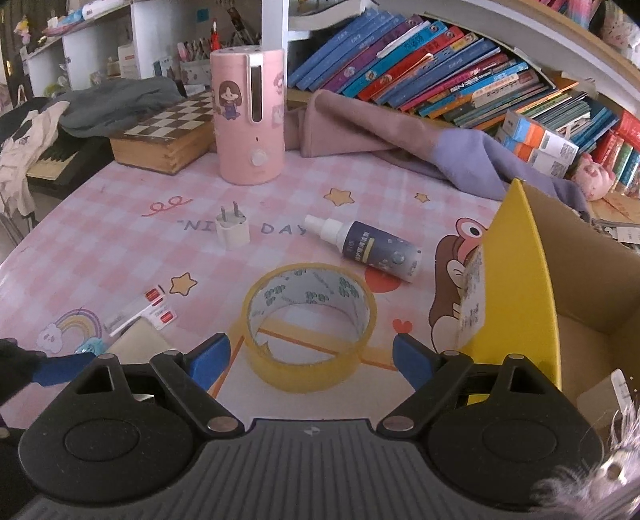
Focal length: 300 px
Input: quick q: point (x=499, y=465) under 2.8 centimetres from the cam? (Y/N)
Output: N
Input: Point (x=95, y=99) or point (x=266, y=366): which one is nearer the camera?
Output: point (x=266, y=366)
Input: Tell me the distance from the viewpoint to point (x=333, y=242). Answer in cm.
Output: roughly 27.3 centimetres
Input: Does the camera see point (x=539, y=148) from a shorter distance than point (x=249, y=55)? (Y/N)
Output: N
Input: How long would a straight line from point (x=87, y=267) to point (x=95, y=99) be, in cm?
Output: roughly 49.2 centimetres
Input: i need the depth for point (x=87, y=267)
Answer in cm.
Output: roughly 25.3 centimetres
